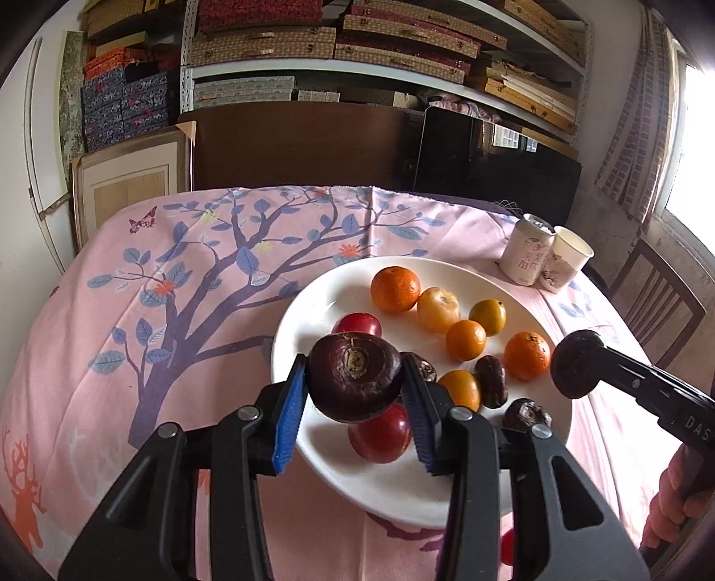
The camera sees the surface at [297, 139] at a depth of 35.1 inches.
The estimated depth of the surface at [314, 218] from the camera is 15.4 inches.
In the comparison between the surface at [303, 502] and the surface at [425, 178], the closer to the camera is the surface at [303, 502].
From the viewpoint of this photo, the surface at [343, 124] is 34.7 inches away.
The distance from the camera to the surface at [575, 246] is 12.1 inches.
